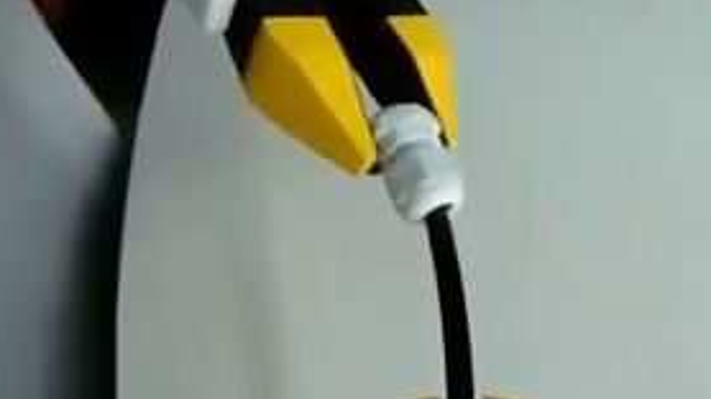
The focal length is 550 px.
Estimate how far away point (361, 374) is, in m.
0.238
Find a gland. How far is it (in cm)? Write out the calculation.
Location: (418, 167)
Opposite edges: (379, 172), (449, 147)
Apparent size = √((449 - 379)² + (172 - 147)²) = 74 px
Real size ≈ 1.9 cm
Depth = focal length × real size / apparent size = 550 × 1.9 / 74 = 14.1 cm
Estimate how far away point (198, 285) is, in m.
0.255
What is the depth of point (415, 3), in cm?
18.5
